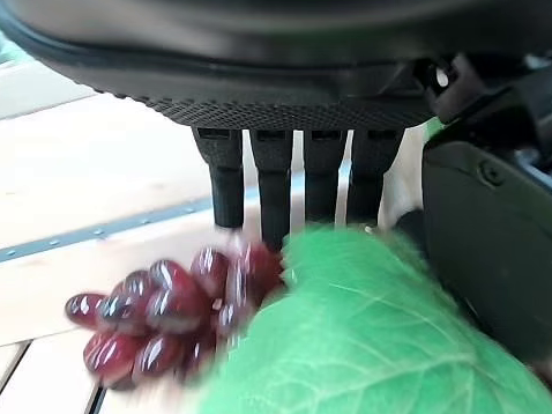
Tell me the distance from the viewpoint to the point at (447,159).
2.7in.
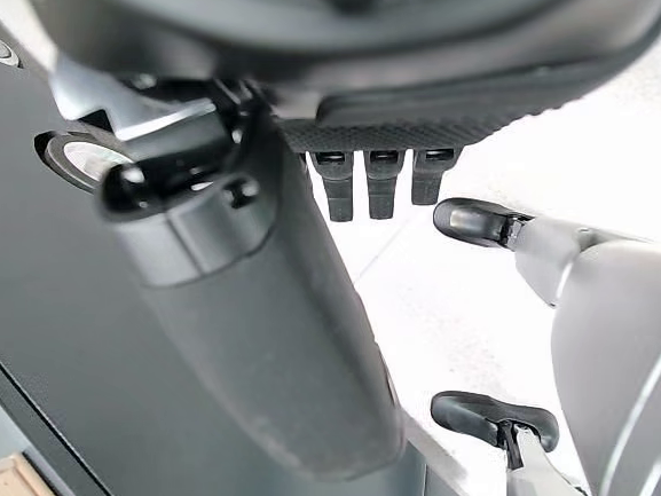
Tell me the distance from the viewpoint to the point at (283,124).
3.0in.
